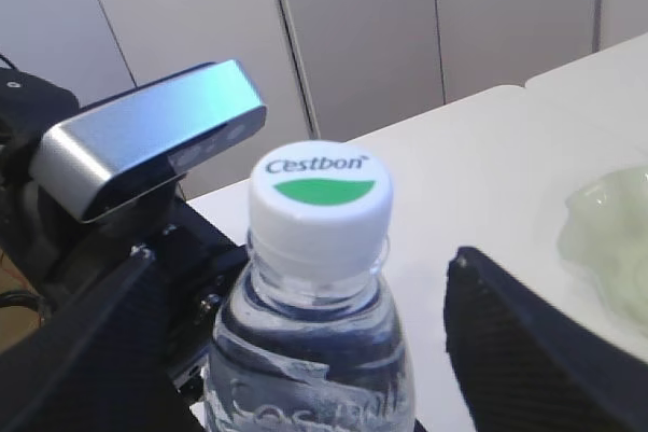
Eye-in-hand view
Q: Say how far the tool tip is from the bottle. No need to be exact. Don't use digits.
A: Twenty-three millimetres.
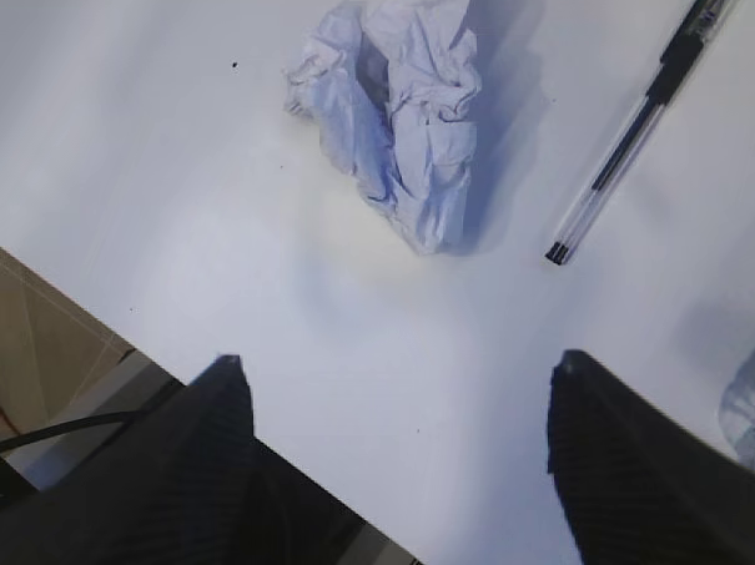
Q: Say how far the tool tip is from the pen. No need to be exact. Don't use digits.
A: Two hundred thirty millimetres.
